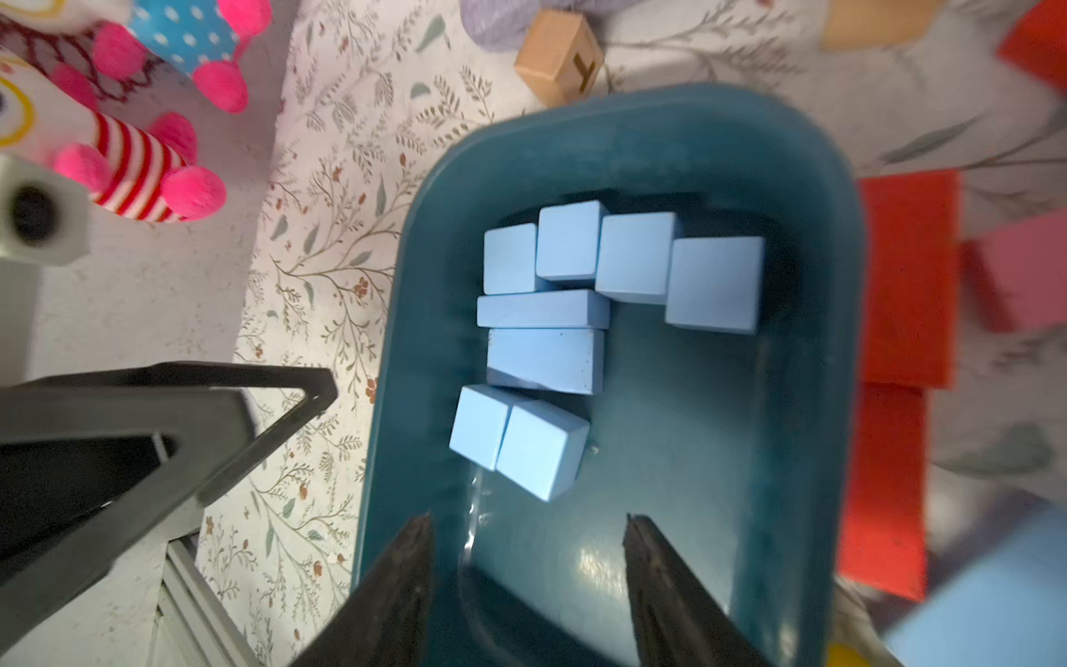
Would you say the blue cube seen at (639, 237) is wider than 3 inches? Nope.
